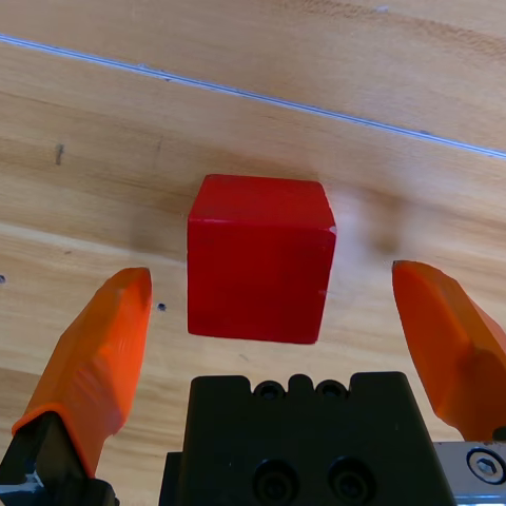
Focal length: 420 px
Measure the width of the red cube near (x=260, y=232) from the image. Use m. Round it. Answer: 0.04 m
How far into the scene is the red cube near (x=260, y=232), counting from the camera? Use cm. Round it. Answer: 11 cm
